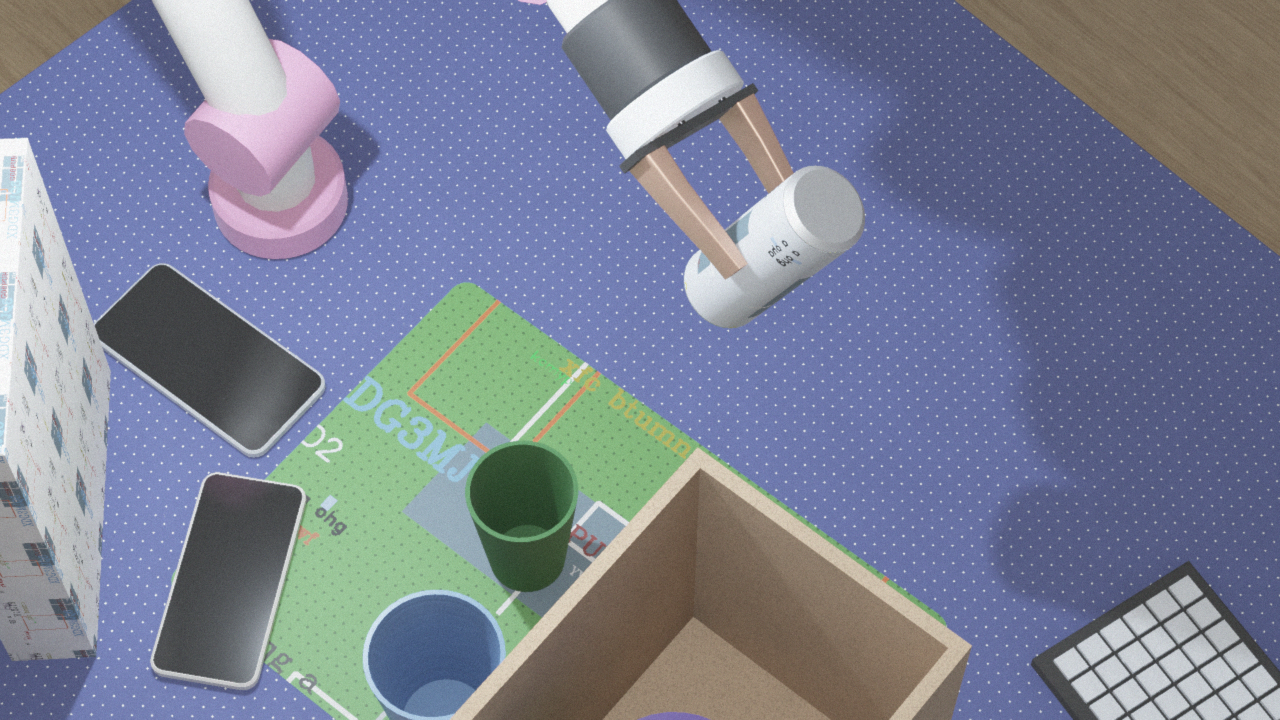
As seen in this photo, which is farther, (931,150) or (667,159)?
(931,150)

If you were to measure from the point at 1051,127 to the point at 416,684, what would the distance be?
0.630 m

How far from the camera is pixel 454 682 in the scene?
172.5 centimetres

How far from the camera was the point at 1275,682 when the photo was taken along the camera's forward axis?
171.2cm

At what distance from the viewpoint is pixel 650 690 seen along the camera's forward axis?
5.654ft

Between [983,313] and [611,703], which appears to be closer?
[611,703]

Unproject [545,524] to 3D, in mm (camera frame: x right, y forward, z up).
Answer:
(-63, 1774, -110)

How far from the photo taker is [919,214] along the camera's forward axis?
190.7cm

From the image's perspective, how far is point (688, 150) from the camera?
1934 millimetres

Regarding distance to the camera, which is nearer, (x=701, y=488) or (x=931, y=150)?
(x=701, y=488)

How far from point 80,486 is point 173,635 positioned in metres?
0.117

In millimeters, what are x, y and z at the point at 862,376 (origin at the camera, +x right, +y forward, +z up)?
(155, 1842, -11)

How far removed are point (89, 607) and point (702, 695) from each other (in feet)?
1.322

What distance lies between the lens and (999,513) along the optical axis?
179.0cm

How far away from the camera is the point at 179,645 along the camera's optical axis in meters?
1.733

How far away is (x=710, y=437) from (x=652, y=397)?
0.051m

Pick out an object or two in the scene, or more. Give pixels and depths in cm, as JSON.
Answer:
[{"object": "phone", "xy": [209, 360], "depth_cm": 183.8}, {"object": "cup", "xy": [523, 508], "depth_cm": 176.3}]

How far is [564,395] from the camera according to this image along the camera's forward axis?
6.016 ft
